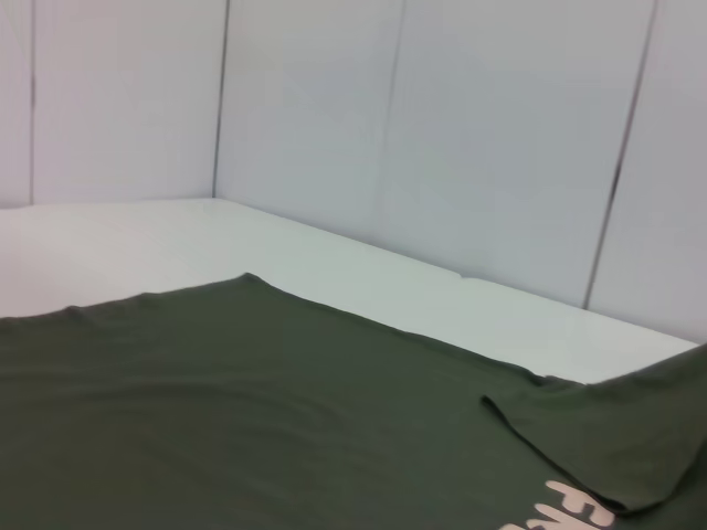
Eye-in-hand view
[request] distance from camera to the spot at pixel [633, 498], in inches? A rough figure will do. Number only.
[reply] 18
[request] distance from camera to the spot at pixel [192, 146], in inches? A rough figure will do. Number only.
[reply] 51
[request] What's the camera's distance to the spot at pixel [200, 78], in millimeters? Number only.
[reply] 1277
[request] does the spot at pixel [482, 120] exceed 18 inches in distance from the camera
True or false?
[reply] True.
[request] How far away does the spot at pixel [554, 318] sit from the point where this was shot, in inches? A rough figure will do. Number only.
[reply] 35
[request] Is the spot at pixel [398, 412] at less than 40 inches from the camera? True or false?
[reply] True.
